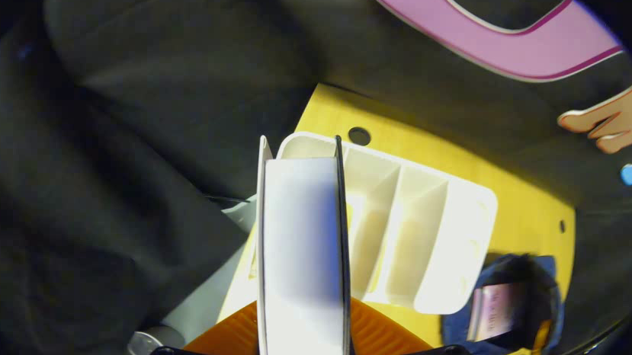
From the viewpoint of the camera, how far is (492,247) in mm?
489

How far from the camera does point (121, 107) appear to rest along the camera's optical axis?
0.302m

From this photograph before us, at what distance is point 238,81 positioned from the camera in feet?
1.380

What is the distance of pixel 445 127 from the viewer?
1.614 feet

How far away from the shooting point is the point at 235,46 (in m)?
0.337

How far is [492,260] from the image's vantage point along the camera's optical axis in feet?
1.563

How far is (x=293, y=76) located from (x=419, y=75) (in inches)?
10.69

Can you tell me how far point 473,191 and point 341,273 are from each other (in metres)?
0.327

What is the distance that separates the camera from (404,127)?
56.5 centimetres

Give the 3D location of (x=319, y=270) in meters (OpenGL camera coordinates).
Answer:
(0.002, -0.047, -0.102)

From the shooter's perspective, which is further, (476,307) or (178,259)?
(178,259)

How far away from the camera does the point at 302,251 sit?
0.346 ft

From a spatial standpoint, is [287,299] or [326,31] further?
[326,31]

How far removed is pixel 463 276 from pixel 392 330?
0.303 m

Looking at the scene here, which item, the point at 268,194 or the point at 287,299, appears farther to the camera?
the point at 268,194

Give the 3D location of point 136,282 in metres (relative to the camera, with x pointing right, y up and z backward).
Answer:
(-0.546, -0.350, -0.528)

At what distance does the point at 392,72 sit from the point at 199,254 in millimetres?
852

